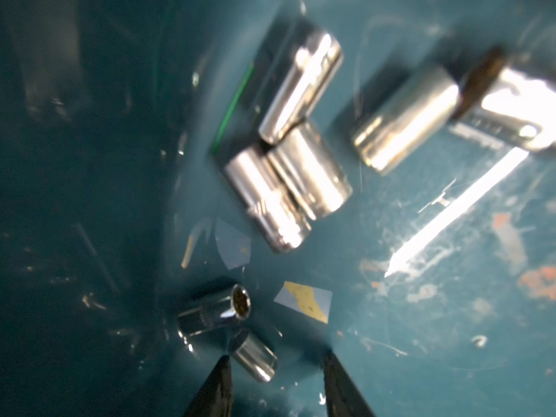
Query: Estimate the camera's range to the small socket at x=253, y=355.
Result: Somewhere near 87 millimeters.
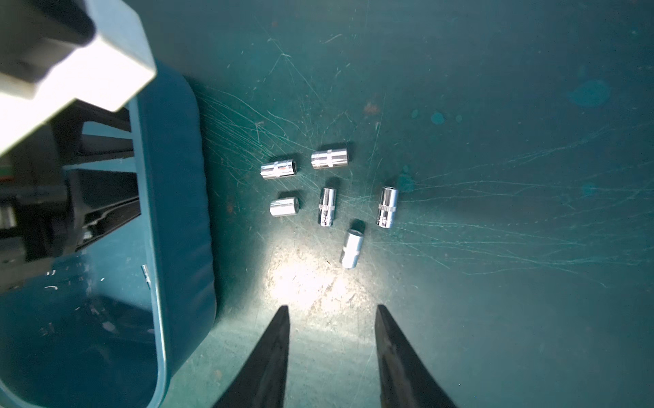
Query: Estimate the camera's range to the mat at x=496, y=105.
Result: Somewhere near 149 millimeters.
